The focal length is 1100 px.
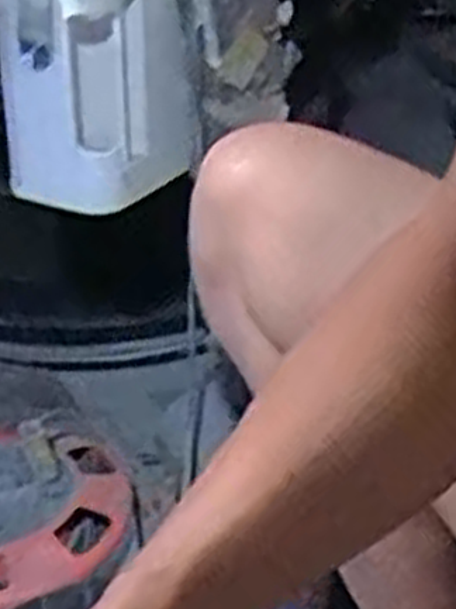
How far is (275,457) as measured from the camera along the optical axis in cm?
40.7

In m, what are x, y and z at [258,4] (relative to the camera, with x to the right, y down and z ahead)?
(0.020, -0.201, 0.741)

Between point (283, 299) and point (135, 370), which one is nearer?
point (283, 299)

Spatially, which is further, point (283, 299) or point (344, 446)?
point (283, 299)

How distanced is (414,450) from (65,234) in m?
0.762

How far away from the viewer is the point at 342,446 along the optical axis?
406mm

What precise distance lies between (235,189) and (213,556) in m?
0.224

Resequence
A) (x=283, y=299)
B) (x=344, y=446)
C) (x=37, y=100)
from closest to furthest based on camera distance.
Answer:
(x=344, y=446), (x=283, y=299), (x=37, y=100)

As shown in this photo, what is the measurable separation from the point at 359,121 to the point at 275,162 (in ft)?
3.335

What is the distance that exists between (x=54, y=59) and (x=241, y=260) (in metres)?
0.247

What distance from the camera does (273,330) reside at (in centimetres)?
54.6

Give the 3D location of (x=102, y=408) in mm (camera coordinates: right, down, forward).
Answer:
(-123, 101, 1069)

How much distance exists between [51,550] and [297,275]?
34.3 cm

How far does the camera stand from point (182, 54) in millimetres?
764

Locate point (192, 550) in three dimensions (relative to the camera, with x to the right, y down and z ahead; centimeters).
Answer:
(-1.3, 9.0, 40.0)

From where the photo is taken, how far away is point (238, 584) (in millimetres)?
404

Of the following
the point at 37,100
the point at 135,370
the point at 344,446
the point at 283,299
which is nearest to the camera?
the point at 344,446

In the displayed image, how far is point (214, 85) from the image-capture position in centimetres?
76.5

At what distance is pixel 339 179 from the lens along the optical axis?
22.21 inches

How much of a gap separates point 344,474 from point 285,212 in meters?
0.189

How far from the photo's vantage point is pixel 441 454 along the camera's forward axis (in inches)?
16.46

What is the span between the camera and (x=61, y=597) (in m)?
0.769
